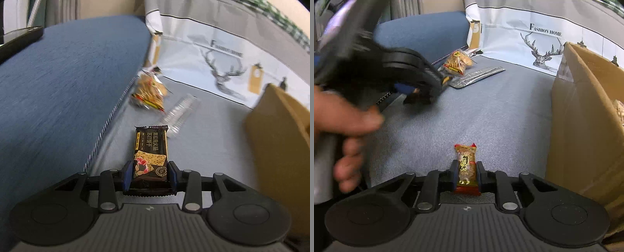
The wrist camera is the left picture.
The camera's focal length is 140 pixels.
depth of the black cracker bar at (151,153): 0.149 m
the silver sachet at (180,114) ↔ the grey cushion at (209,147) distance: 0.087 m
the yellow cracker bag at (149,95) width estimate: 0.067 m
